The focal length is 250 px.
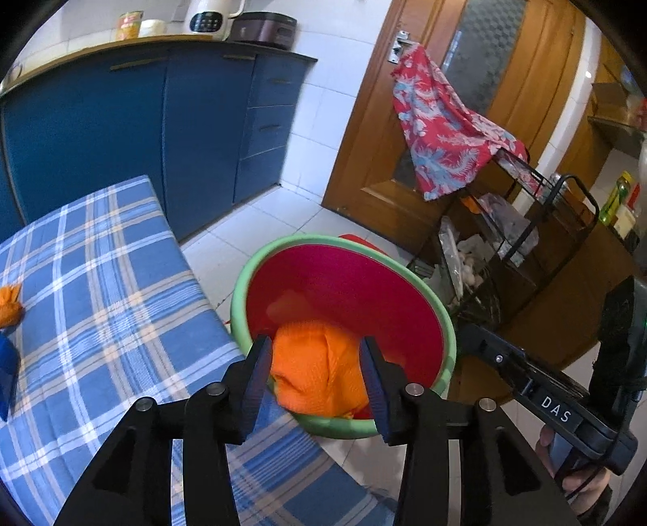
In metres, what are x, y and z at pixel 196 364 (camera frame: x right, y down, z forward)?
(-0.088, 0.064, 0.159)

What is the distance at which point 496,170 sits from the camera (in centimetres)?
72.2

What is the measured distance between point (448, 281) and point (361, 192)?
70.5cm

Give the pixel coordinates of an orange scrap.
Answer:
(8, 308)

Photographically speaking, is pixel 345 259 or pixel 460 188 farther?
pixel 460 188

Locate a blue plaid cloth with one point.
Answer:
[101, 304]

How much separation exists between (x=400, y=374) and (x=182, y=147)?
856 mm

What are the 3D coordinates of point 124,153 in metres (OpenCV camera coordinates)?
(-0.518, -0.329, 0.455)

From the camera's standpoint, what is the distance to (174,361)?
0.506 ft

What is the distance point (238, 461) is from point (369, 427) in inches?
4.17

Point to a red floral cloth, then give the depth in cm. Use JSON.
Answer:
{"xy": [441, 134], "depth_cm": 68.1}

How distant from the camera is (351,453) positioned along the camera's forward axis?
589mm

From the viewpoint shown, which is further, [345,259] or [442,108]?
[442,108]

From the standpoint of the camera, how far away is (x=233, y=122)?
0.779m

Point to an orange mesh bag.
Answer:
(320, 368)

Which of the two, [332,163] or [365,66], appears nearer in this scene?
[365,66]

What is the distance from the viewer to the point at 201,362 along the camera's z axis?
16.1cm

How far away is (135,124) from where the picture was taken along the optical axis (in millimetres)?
431

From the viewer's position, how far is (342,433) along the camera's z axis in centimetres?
17.0

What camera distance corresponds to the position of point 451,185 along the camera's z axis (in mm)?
705

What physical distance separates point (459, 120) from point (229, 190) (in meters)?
0.983
